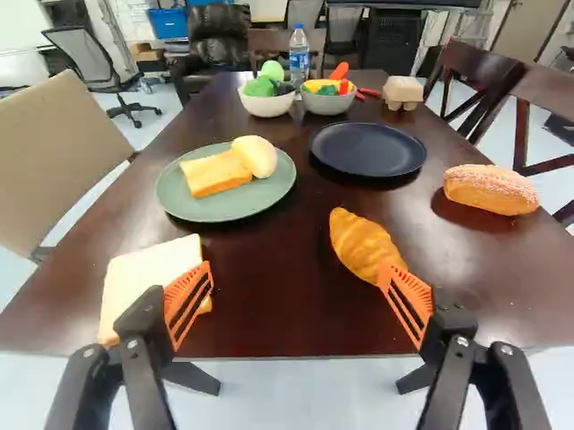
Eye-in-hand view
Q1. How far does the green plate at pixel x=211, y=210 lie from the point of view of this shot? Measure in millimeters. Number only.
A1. 355

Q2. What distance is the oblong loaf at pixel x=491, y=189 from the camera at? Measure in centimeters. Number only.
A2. 33.0

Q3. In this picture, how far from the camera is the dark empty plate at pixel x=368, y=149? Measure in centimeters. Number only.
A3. 49.9

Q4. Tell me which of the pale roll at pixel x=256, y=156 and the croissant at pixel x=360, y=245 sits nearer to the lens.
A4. croissant

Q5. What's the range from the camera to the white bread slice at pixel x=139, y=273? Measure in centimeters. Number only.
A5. 26.0

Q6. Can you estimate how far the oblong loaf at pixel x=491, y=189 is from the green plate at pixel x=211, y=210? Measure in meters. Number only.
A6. 0.448

